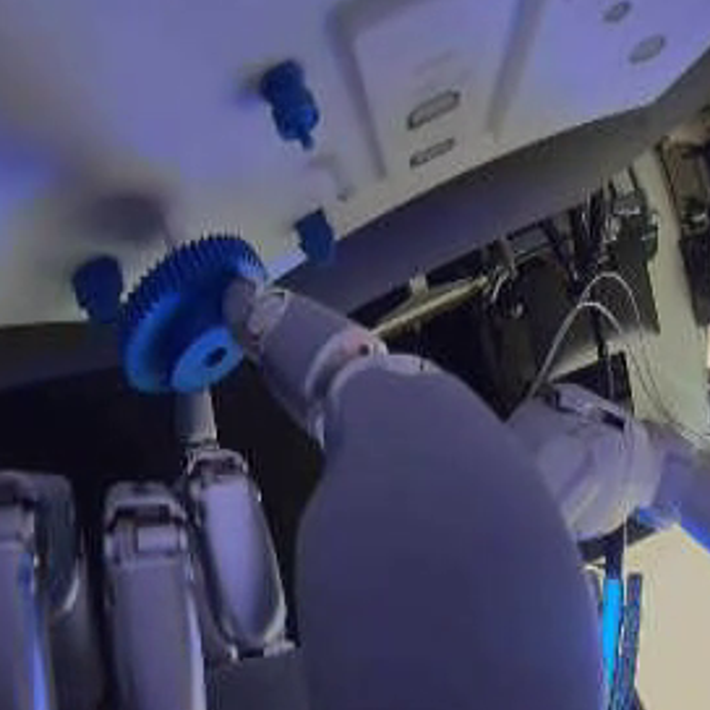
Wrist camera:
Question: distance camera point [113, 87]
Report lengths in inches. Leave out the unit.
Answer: 2.7

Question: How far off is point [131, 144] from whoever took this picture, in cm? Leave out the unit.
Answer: 8.8

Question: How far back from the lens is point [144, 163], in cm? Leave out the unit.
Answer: 9.8

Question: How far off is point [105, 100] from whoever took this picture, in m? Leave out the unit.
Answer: 0.070

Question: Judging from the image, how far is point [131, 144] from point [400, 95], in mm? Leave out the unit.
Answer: 93

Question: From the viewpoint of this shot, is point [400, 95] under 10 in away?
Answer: yes

